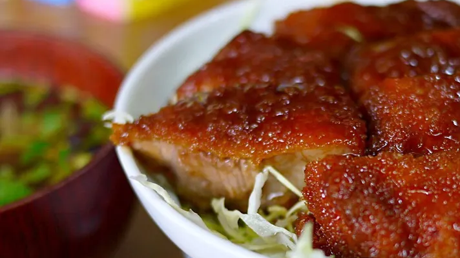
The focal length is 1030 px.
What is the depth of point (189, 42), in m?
0.339
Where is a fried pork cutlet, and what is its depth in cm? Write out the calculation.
Location: (243, 139)
Opposite edges: (115, 143), (364, 124)
Size in pixels = sqrt((364 - 115)**2 + (143 - 124)**2) = 250 px
Actual size ~ 6.7 cm
Depth = focal length * actual size / size in pixels = 1030 * 6.7 / 250 = 27.6 cm
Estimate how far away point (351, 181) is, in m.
0.254
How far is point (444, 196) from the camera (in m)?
0.253
